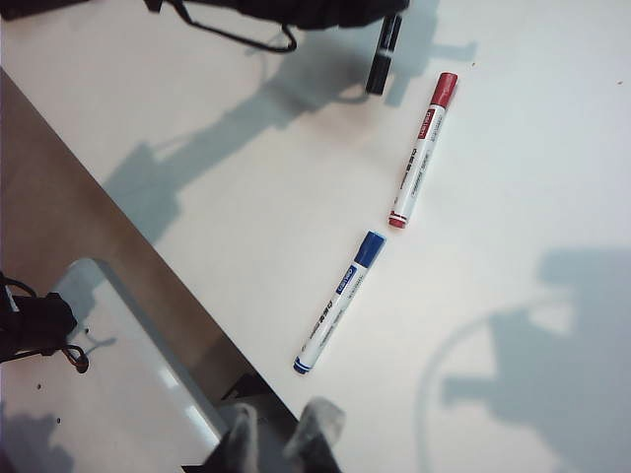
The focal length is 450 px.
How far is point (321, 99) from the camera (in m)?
0.456
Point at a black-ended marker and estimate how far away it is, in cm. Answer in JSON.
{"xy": [385, 48], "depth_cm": 37.4}
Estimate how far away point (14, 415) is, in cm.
54.0
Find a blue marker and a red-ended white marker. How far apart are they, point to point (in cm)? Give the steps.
Blue marker: at (353, 276), depth: about 40.2 cm
Red-ended white marker: at (417, 167), depth: about 39.8 cm
Gap in the image plane: about 11.3 cm
Depth gap = 40.2 - 39.8 = 0.4 cm
Total distance = sqrt(gap in the image plane^2 + depth gap^2) = sqrt(11.3^2 + 0.4^2) = 11.3 cm
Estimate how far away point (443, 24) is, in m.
0.423
